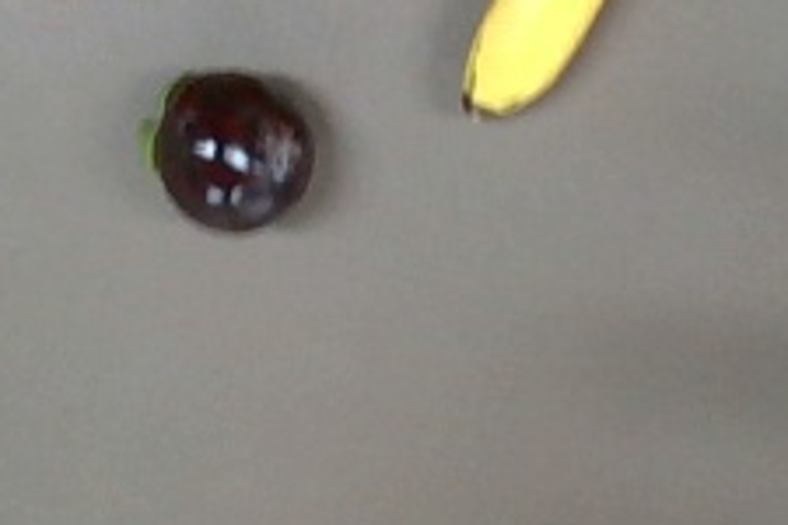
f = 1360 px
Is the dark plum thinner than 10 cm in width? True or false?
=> true
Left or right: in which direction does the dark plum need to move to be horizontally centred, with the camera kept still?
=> right
